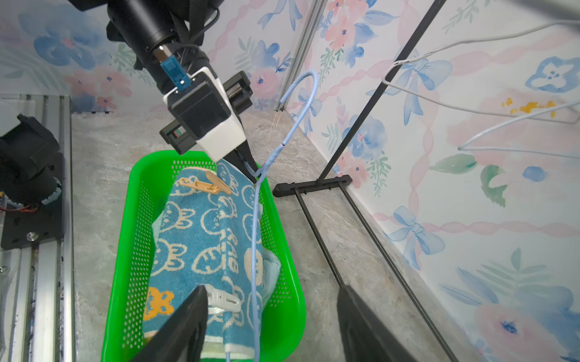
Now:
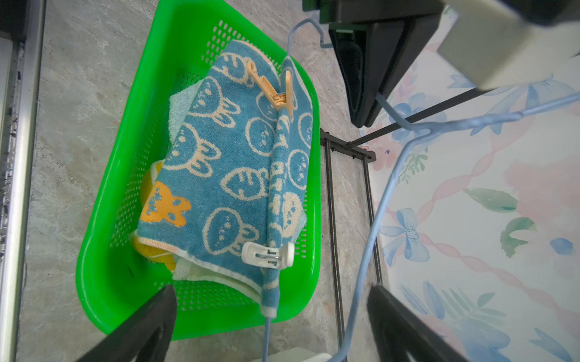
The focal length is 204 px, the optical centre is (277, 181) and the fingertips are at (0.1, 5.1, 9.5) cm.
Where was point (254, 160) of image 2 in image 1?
[212, 240]
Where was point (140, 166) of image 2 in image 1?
[141, 282]
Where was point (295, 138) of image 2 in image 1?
[242, 207]
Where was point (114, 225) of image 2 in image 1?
[123, 330]
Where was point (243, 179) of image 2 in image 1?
[207, 258]
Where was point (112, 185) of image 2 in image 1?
[116, 303]
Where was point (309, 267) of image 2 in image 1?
[296, 305]
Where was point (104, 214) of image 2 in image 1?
[113, 325]
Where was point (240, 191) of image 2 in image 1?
[207, 267]
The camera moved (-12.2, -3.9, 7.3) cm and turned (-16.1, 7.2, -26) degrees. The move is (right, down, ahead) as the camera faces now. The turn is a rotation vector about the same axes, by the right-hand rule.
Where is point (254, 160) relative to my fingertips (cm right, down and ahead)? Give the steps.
Match in image 1: (212, 240)
Lens distortion: small
Without the rotation = (212, 240) rotated by (16.1, -7.2, 26) degrees = (177, 143)
Shift in x = 177 - 254 = -77 px
Pixels from centre = 177 - 277 = -100 px
Depth = (focal length * move right - pixels from centre * move ahead) / shift = (204 * (-12.2) - (-100) * 7.3) / (-77) = (-2488.8 - (-730)) / (-77) = -1758.8 / (-77) = 22.8 cm
Right of the camera ≈ -2.6 cm
Down from the camera ≈ -2.2 cm
From the fingertips = (right, down, depth) - fingertips = (-2.6, -2.2, 22.8) - (0.1, 5.1, 9.5) = (-2.7, -7.3, 13.3) cm
Between the fingers? no
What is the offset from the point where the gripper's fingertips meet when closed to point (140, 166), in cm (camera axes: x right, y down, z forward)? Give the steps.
Match in image 1: (141, 282)
Lens distortion: small
Without the rotation = (141, 282) rotated by (16.1, -7.2, 26) degrees = (90, 150)
Shift in x = 90 - 140 = -50 px
Pixels from centre = 90 - 277 = -187 px
Depth = (focal length * move right - pixels from centre * move ahead) / shift = (204 * (-12.2) - (-187) * 7.3) / (-50) = (-2488.8 - (-1365.1)) / (-50) = -1123.7 / (-50) = 22.5 cm
Right of the camera ≈ -15.2 cm
Down from the camera ≈ -1.5 cm
From the fingertips = (right, down, depth) - fingertips = (-15.2, -1.5, 22.5) - (0.1, 5.1, 9.5) = (-15.3, -6.6, 13.0) cm
Between the fingers? no
